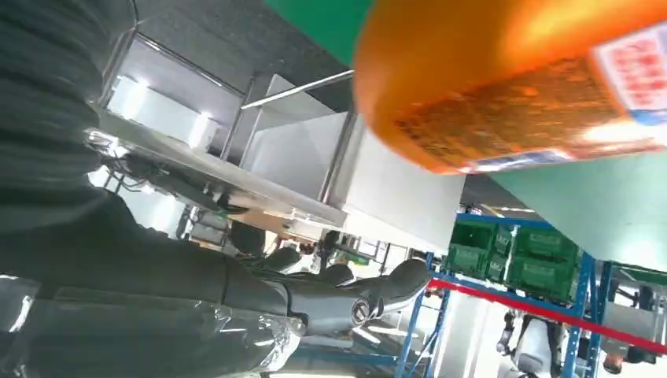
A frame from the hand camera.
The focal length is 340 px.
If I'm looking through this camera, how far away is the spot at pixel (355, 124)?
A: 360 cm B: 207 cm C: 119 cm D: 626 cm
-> C: 119 cm
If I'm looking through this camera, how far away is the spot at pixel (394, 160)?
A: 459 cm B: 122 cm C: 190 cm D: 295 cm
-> B: 122 cm
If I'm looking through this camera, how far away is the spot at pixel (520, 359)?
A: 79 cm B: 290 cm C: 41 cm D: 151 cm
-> B: 290 cm
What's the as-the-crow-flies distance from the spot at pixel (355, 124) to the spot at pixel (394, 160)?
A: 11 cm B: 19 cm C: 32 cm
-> B: 19 cm
